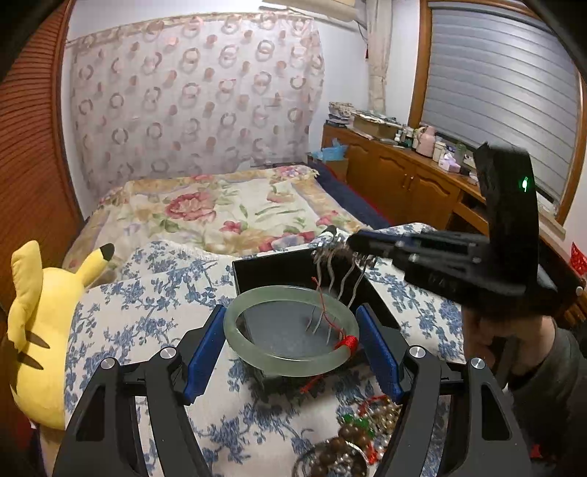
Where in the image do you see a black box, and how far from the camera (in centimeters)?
(272, 268), 24.8 centimeters

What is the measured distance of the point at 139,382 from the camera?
0.057 metres

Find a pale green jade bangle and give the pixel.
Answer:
[286,361]

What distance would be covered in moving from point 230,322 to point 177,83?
2.022 metres

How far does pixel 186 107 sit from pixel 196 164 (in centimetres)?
54.0

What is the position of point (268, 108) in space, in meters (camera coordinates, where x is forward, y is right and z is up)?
(1.740, -0.220, 1.269)

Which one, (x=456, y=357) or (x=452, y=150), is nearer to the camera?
(x=456, y=357)

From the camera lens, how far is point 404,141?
1.570m

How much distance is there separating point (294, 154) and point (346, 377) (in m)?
2.189

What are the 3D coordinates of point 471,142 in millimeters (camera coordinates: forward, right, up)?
(1172, 1358, 819)

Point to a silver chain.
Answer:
(332, 275)

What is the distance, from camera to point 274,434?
5.81 inches

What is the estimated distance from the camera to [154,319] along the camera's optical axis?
8.74 inches

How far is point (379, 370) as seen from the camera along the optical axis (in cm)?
7.9

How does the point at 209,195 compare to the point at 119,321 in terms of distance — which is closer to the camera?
the point at 119,321

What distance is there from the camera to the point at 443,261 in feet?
0.407

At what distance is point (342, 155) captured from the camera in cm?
185.8

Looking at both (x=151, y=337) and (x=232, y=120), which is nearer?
(x=151, y=337)

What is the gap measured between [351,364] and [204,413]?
14.7 centimetres

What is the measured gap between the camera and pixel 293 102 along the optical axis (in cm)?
176.7
